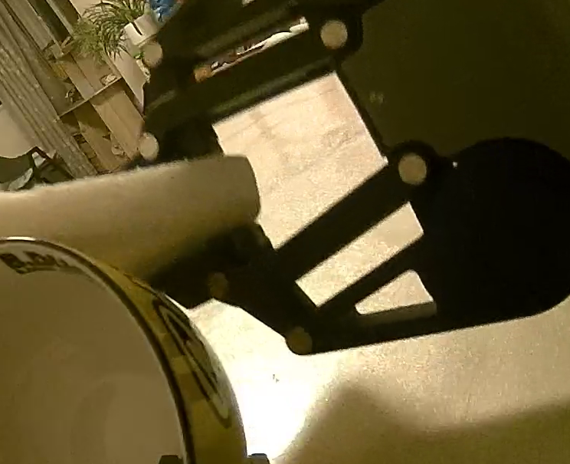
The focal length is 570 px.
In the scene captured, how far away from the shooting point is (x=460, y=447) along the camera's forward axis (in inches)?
6.18

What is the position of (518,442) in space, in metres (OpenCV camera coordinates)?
(0.069, 0.057, 0.148)

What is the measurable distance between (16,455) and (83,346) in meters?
0.04

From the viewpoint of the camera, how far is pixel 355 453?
0.575 feet

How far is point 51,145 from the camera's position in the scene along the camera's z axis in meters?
5.94

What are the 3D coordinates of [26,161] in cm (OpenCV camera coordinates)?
(-246.3, -76.0, 518.1)

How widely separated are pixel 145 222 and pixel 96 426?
0.07m

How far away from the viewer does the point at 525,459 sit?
14.2 cm

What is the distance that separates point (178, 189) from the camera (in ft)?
0.55

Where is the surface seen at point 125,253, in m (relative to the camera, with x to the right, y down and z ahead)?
(-0.045, 0.006, 0.160)

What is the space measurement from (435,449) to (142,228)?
0.11 m

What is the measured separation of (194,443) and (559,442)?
10.2 centimetres

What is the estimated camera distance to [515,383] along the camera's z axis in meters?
0.17

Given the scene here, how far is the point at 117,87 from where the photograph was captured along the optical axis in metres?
5.41

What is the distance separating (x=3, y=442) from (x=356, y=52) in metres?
0.16

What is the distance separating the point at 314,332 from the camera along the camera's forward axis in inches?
6.73

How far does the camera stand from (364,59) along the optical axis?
134mm
